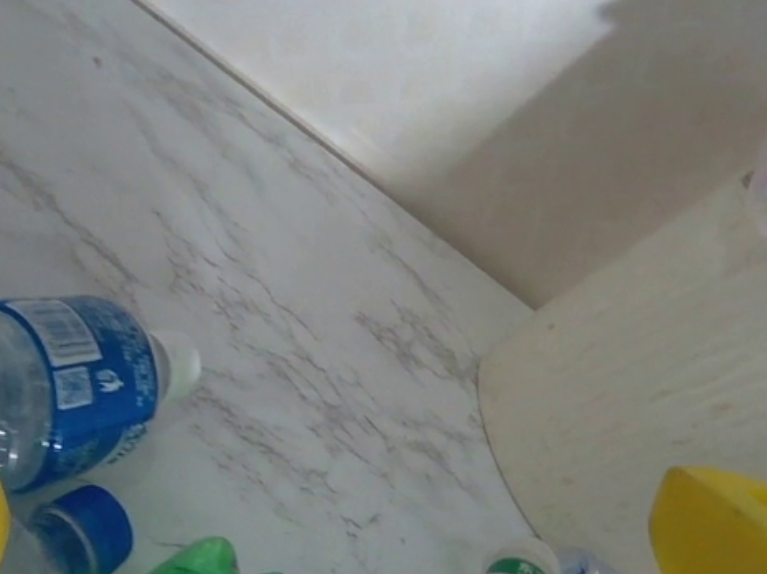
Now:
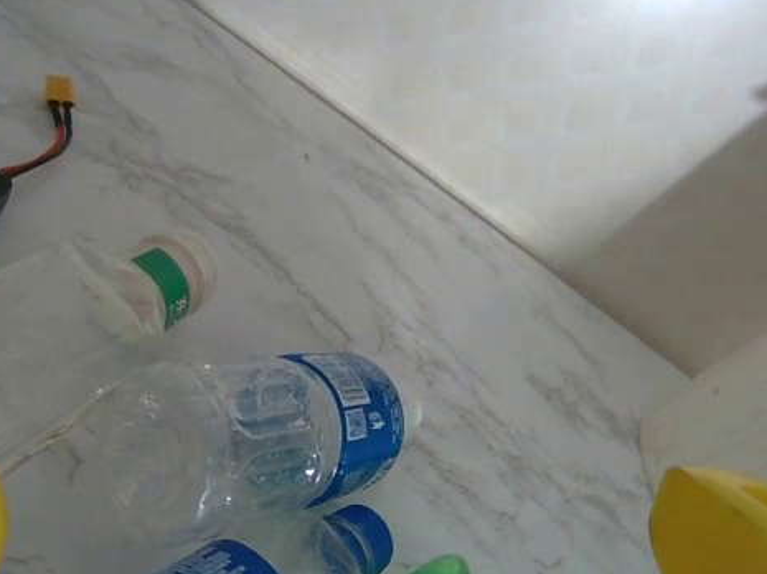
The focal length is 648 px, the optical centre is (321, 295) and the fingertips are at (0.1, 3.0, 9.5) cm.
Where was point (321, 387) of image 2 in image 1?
[23, 342]
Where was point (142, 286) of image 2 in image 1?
out of view
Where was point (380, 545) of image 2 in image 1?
[114, 536]
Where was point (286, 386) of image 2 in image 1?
out of view
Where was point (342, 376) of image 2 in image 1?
[58, 327]
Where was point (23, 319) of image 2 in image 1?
out of view
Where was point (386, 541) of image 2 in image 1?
[124, 531]
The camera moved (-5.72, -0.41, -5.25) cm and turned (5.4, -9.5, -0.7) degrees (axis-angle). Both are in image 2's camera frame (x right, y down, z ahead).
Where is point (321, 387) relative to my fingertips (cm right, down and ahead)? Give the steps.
In image 1: (23, 342)
Lens distortion: small
Without the rotation = (23, 342) rotated by (-5.4, 9.5, 0.7) degrees = (142, 397)
Shift in x = 142 − 321 = -179 px
Pixels from centre = 142 − 321 = -179 px
Depth = (focal length × move right − pixels from centre × move ahead) / shift = (648 × (-5.72) − (-179) × (-5.25)) / (-179) = (-3706.56 − 939.75) / (-179) = -4646.31 / (-179) = 26.0 cm
Right of the camera = (x − centre x) × depth / focal length = (321 − 321) × 26.0 / 648 = 0.0 cm
Down from the camera = (y − centre y) × depth / focal length = (387 − 295) × 26.0 / 648 = 3.7 cm
Offset = (right, down, depth) − fingertips = (0.0, 3.7, 26.0) − (0.1, 3.0, 9.5) = (-0.1, 0.7, 16.5) cm
Between the fingers? no
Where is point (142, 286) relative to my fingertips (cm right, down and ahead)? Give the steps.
In image 1: out of view, so can't triangulate
Depth by eye ≈ 25.3 cm
Right of the camera = (x − centre x) × depth / focal length = (142 − 321) × 25.3 / 648 = -7.0 cm
Down from the camera = (y − centre y) × depth / focal length = (286 − 295) × 25.3 / 648 = -0.4 cm
Offset = (right, down, depth) − fingertips = (-7.0, -0.4, 25.3) − (0.1, 3.0, 9.5) = (-7.1, -3.4, 15.8) cm
Between the fingers? no
